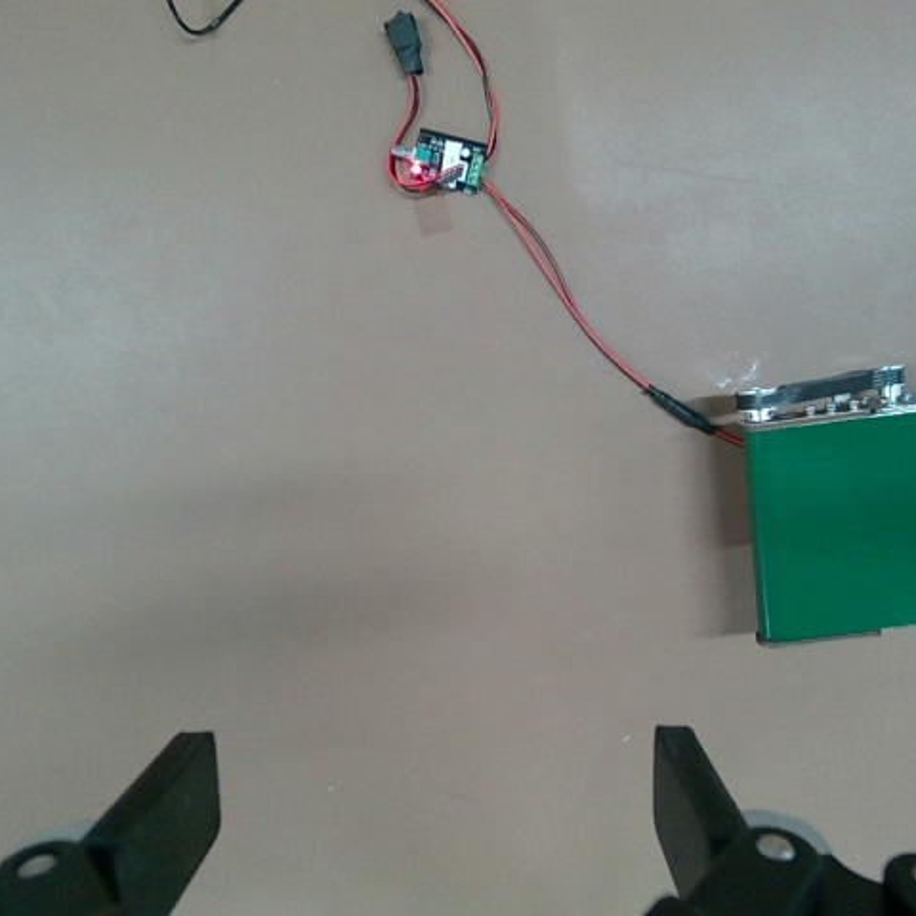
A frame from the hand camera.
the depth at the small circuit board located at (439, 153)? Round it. 20 in.
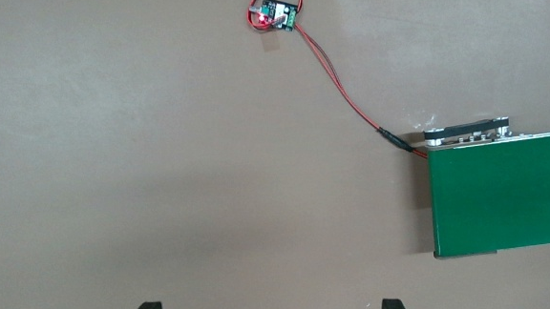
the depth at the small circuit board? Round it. 20 in.
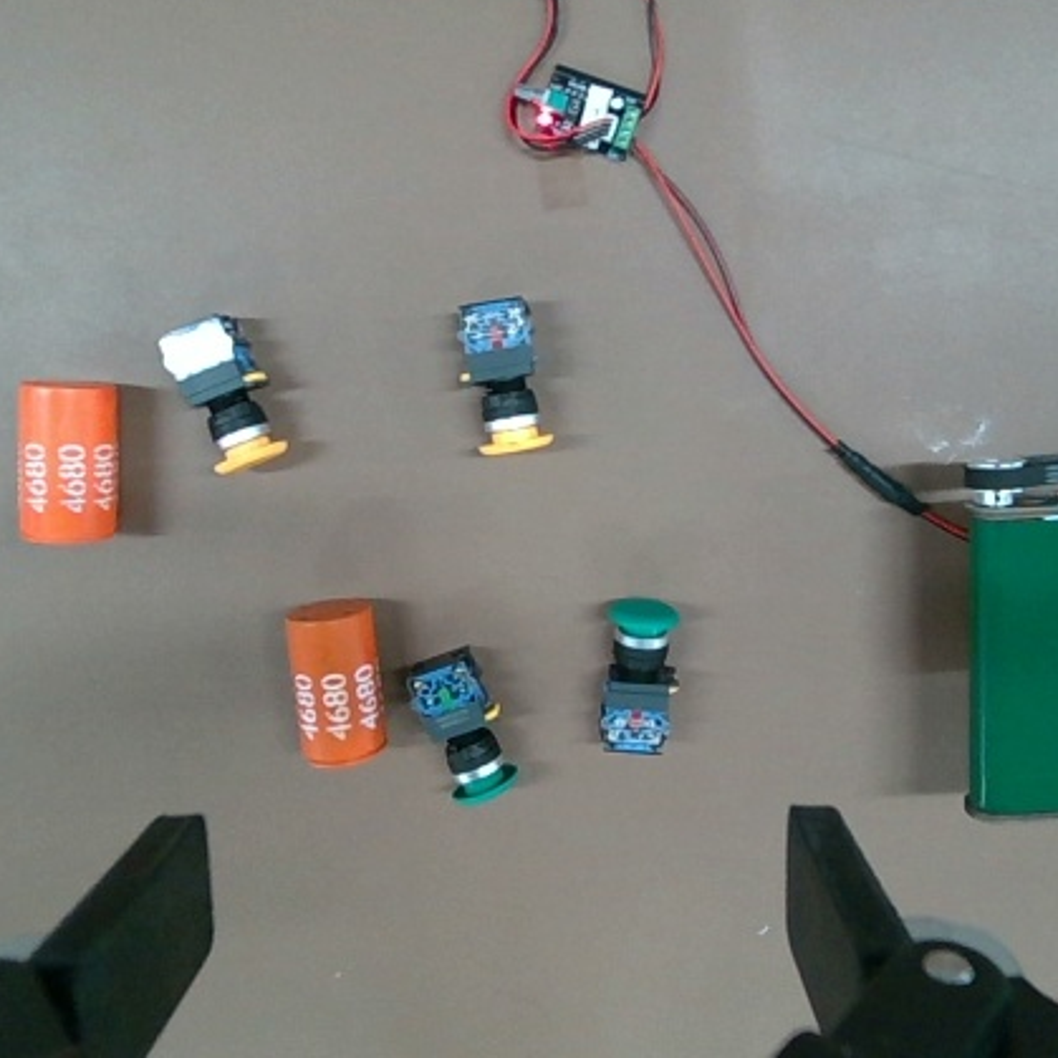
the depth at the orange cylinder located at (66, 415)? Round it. 19 in.
